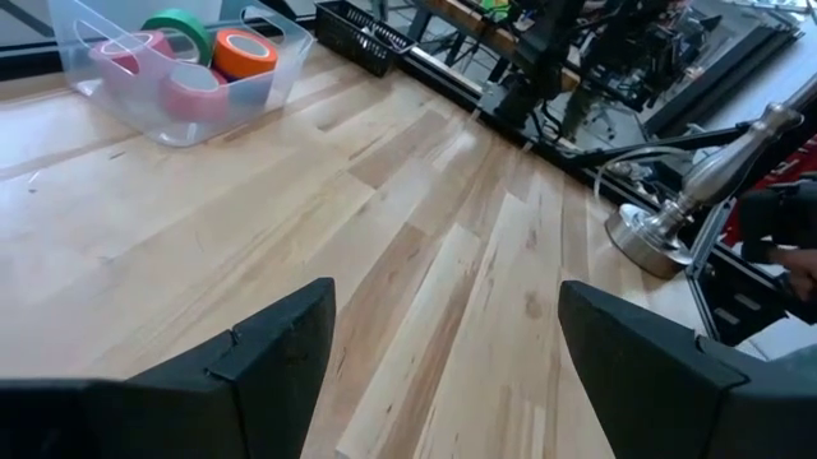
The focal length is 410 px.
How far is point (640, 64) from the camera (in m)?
1.946
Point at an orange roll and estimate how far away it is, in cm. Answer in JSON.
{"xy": [245, 56], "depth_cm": 41.2}
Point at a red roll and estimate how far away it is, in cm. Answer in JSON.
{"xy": [194, 89], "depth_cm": 32.7}
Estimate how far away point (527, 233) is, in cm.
52.8
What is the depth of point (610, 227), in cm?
65.2
